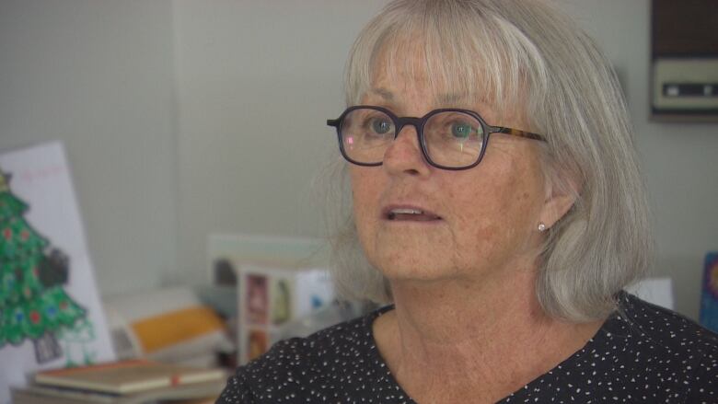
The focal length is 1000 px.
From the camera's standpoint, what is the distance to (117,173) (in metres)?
2.32

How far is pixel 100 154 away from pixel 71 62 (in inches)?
8.5

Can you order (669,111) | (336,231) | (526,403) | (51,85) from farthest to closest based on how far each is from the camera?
(51,85) → (669,111) → (336,231) → (526,403)

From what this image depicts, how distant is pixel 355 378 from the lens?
4.33 feet

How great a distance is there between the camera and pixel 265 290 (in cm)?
223

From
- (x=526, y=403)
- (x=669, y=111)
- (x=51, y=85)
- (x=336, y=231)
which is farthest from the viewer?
(x=51, y=85)

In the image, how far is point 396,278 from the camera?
1.15m

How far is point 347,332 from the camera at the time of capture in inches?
55.1

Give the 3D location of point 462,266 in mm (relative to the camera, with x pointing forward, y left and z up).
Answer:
(1142, -118, -73)

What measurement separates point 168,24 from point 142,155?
1.08ft

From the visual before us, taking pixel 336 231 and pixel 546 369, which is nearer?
pixel 546 369

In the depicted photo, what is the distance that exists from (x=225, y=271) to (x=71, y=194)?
1.82 feet

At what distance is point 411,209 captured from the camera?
1.14 meters

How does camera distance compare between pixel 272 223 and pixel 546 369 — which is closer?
pixel 546 369

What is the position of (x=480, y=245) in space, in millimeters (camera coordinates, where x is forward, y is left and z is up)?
(1147, -139, -49)

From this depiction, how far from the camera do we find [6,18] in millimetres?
2041

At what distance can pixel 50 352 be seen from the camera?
1.92 m

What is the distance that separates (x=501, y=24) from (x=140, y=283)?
4.85 feet

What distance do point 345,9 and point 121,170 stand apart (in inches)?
25.1

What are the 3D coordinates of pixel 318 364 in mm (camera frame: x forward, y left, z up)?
(1358, 54, -220)

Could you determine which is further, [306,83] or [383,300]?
[306,83]

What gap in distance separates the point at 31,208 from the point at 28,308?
0.19 meters

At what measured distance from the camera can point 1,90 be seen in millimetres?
2031
